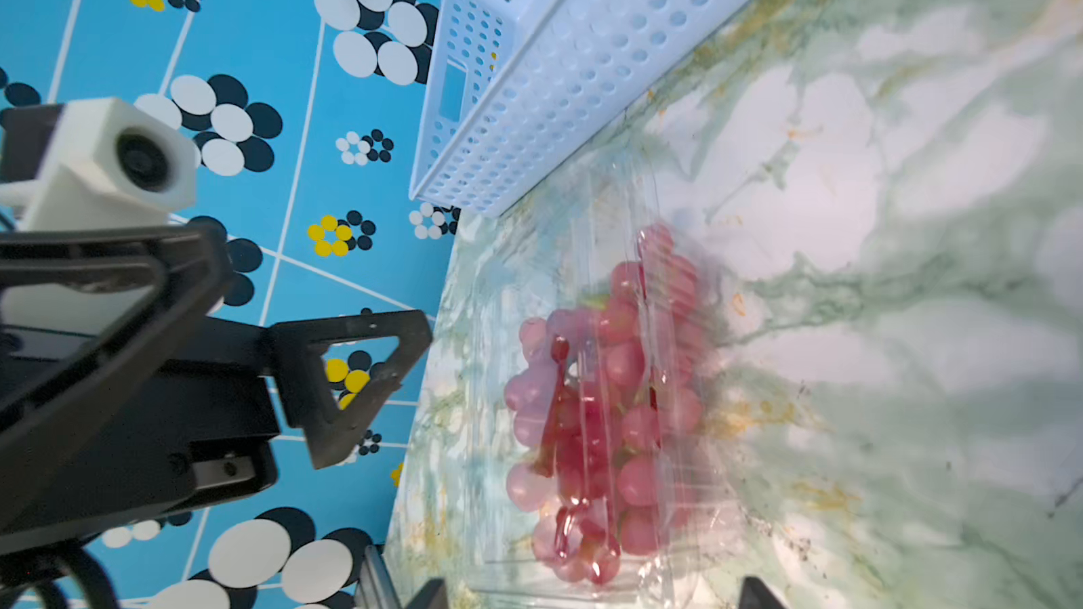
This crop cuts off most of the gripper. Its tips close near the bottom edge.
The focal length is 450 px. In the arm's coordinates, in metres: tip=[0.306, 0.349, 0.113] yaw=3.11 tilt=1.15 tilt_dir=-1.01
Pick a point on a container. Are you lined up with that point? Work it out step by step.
Container: at (612, 484)
Going straight down, the gripper lands at: (817, 585)
Offset right in the picture: about -0.056 m
Offset up in the picture: about 0.032 m
Picture right, in the arm's axes = (cos(yaw), sin(yaw)) = (cos(3.11), sin(3.11)) = (-1.000, 0.032)
Picture up, in the arm's axes = (-sin(yaw), cos(yaw)) = (-0.032, -1.000)
Move = offset right * picture right + offset up * picture up = -0.056 * (-1.000, 0.032) + 0.032 * (-0.032, -1.000) = (0.055, -0.034) m
New position = tip + move = (0.306, 0.349) + (0.055, -0.034) = (0.361, 0.315) m
Length of the move = sqrt(0.055^2 + (-0.034)^2) = 0.065 m
Lined up (within 0.02 m)? 0.065 >= 0.02, so no
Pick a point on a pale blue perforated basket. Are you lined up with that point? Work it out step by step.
Pale blue perforated basket: at (566, 27)
Going straight down, the gripper lands at: (817, 585)
Offset right in the picture: about -0.052 m
Offset up in the picture: about 0.255 m
Picture right, in the arm's axes = (cos(yaw), sin(yaw)) = (cos(3.11), sin(3.11)) = (-1.000, 0.032)
Picture up, in the arm's axes = (-sin(yaw), cos(yaw)) = (-0.032, -1.000)
Move = offset right * picture right + offset up * picture up = -0.052 * (-1.000, 0.032) + 0.255 * (-0.032, -1.000) = (0.044, -0.257) m
New position = tip + move = (0.306, 0.349) + (0.044, -0.257) = (0.350, 0.092) m
Length of the move = sqrt(0.044^2 + (-0.257)^2) = 0.261 m
Lined up (within 0.02 m)? 0.261 >= 0.02, so no
